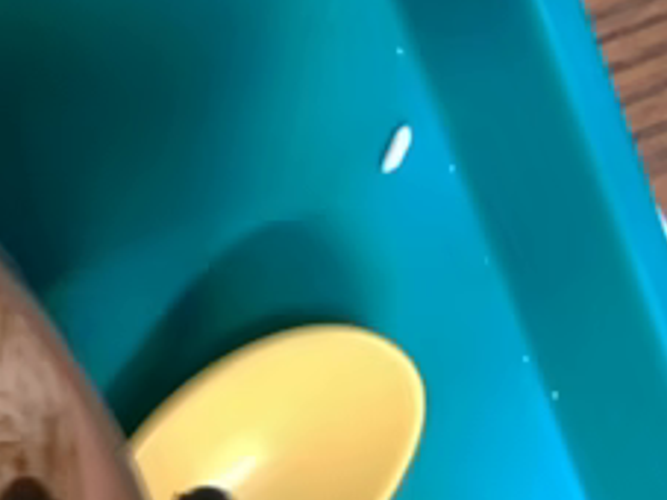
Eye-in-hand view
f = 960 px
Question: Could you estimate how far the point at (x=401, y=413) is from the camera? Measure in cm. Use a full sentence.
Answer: The point at (x=401, y=413) appears at a camera distance of 13.2 cm.

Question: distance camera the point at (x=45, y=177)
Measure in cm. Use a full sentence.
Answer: From where the picture was taken, the point at (x=45, y=177) is about 12.1 cm away.

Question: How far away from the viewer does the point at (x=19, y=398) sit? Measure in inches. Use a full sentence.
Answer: The camera sees the point at (x=19, y=398) at a depth of 4.6 in.

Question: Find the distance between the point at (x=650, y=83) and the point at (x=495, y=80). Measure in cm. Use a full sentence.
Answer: distance from the point at (x=650, y=83) to the point at (x=495, y=80) is roughly 2.5 cm

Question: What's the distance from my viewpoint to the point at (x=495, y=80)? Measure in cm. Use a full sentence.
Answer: Along the camera's viewing axis, the point at (x=495, y=80) is 12.3 cm out.

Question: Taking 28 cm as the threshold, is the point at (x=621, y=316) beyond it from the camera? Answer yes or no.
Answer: No.

